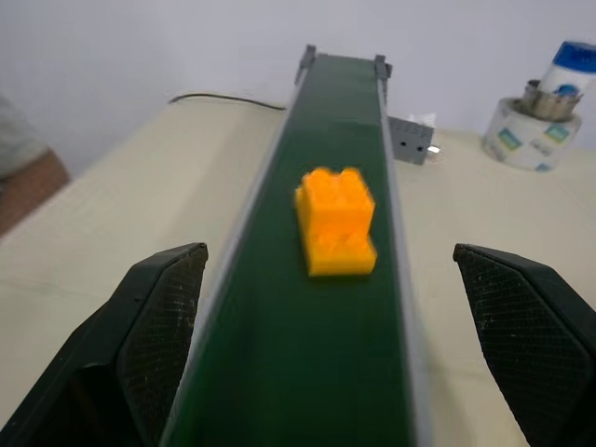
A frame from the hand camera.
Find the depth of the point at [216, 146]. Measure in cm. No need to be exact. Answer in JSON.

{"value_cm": 44}

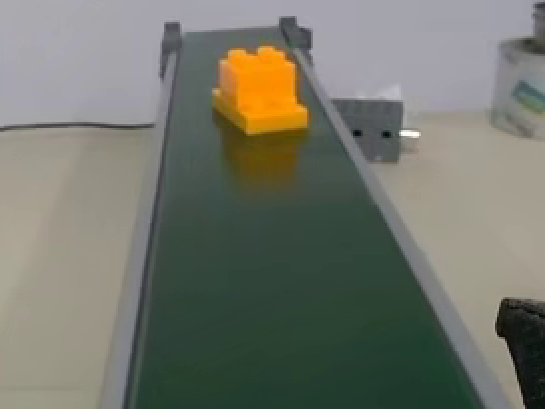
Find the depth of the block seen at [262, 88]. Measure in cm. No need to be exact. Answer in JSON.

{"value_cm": 38}

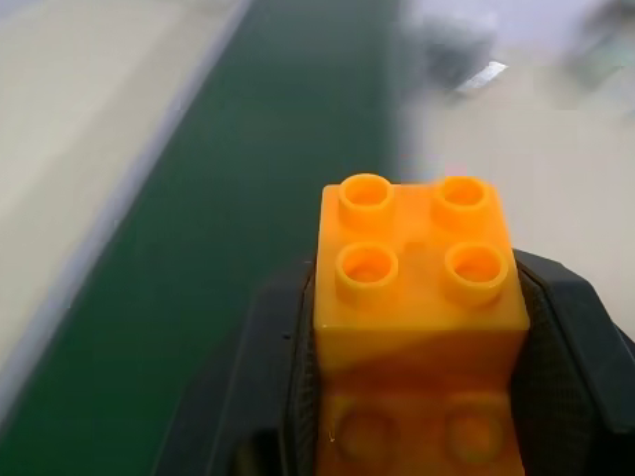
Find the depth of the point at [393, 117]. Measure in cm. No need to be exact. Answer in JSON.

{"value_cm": 22}

